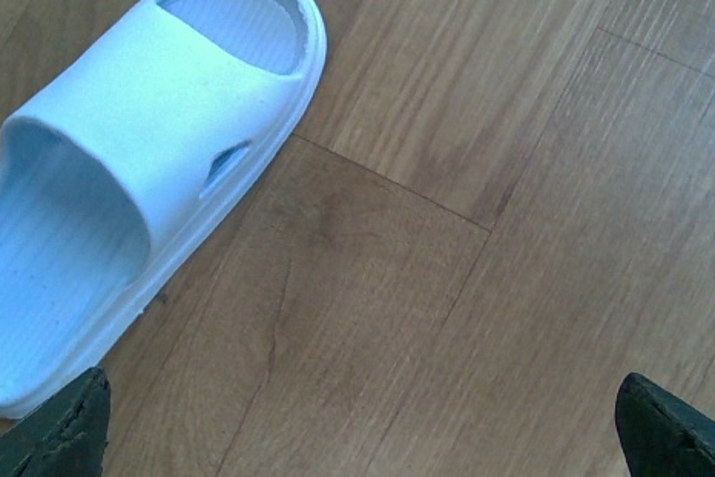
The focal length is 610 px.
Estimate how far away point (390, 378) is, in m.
0.268
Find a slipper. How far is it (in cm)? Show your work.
Pixel: (126, 160)
Edges: (27, 103), (193, 248)
Span in the image = sqrt((193 - 27)^2 + (248 - 103)^2) = 220 px
True span: about 9.0 cm
Depth = focal length * true span / span in the image = 610 * 9.0 / 220 = 25.0 cm
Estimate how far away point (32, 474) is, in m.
0.074
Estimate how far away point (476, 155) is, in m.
0.276
